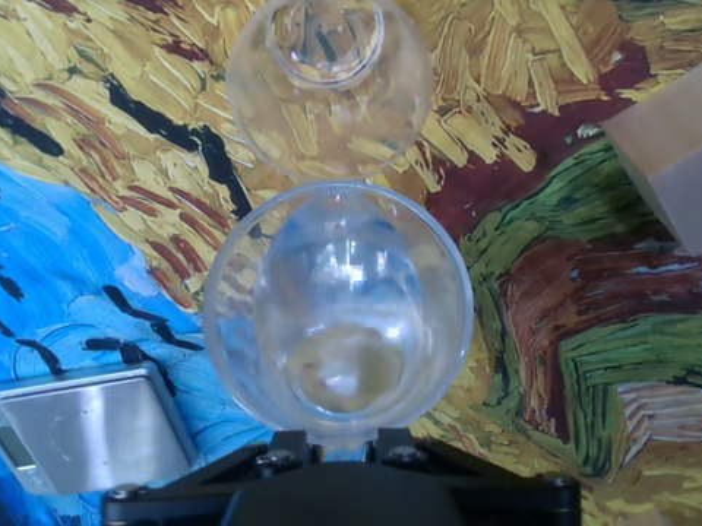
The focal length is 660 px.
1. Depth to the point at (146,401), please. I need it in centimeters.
Its depth is about 43.3 cm.
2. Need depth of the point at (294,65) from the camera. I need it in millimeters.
Its depth is about 319 mm.
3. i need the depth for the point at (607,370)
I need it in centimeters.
I'd estimate 46.4 cm.
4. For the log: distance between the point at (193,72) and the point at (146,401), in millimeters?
~221 mm
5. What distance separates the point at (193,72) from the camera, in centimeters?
Close to 32.3 cm.
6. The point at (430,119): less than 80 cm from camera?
Yep
